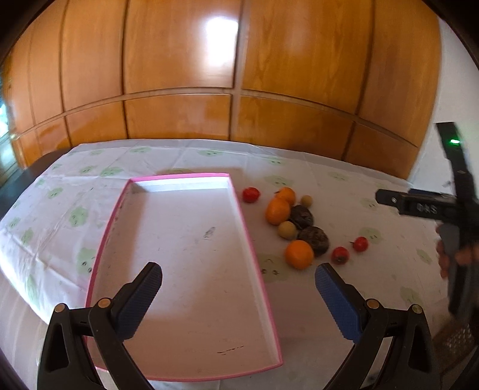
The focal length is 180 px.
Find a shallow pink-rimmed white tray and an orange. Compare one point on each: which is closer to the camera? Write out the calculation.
Shallow pink-rimmed white tray: at (207, 325), depth: about 15.8 cm
Orange: at (298, 253), depth: about 21.5 cm
Comparison: 15.8 < 21.5
Answer: shallow pink-rimmed white tray
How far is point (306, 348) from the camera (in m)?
0.144
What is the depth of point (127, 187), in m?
0.277
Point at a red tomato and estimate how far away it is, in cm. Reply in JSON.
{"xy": [251, 194], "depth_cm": 31.1}
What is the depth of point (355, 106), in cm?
41.7
